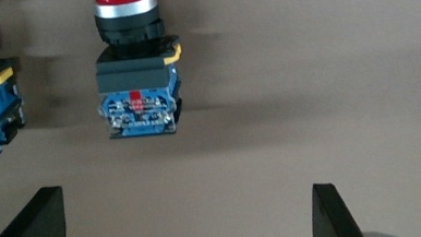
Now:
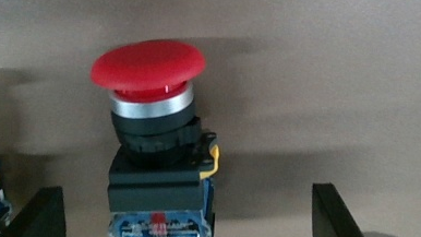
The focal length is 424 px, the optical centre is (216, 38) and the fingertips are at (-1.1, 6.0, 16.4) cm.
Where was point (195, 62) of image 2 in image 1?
out of view
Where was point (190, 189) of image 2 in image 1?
[157, 71]
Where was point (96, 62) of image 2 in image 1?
out of view
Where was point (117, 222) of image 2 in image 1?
[104, 101]
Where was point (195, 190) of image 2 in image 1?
[161, 72]
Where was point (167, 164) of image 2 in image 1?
[139, 54]
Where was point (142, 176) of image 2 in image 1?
[120, 63]
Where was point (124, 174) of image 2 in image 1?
[107, 62]
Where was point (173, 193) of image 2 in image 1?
[144, 75]
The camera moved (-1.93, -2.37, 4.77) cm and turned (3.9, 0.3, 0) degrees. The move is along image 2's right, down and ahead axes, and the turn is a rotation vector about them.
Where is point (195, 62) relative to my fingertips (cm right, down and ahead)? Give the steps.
Match in image 1: out of view, so can't triangulate
Depth by eye ≈ 15.2 cm
Right of the camera = (x - centre x) × depth / focal length = (195 - 216) × 15.2 / 424 = -0.8 cm
Down from the camera = (y - centre y) × depth / focal length = (62 - 38) × 15.2 / 424 = 0.9 cm
From the fingertips = (right, down, depth) - fingertips = (-0.8, 0.9, 15.2) - (-1.1, 6.0, 16.4) = (0.3, -5.1, -1.2) cm
Between the fingers? no
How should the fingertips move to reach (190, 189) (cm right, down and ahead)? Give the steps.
Match in image 1: (157, 71)
Lens distortion: small
Corrected for the turn = (157, 71) rotated by (-3.9, -0.3, 0) degrees = (154, 100)
Disparity in y = 100 - 189 = -89 px
Pixels from centre = 100 - 38 = 62 px
Depth = (focal length × move down - pixels from centre × move ahead) / disparity = (424 × (-2.37) - 62 × 4.77) / (-89) = (-1004.88 - 295.74) / (-89) = -1300.62 / (-89) = 14.6 cm
Right of the camera = (x - centre x) × depth / focal length = (190 - 216) × 14.6 / 424 = -0.9 cm
Down from the camera = (y - centre y) × depth / focal length = (189 - 38) × 14.6 / 424 = 5.2 cm
From the fingertips = (right, down, depth) - fingertips = (-0.9, 5.2, 14.6) - (-1.1, 6.0, 16.4) = (0.2, -0.8, -1.8) cm
Between the fingers? yes
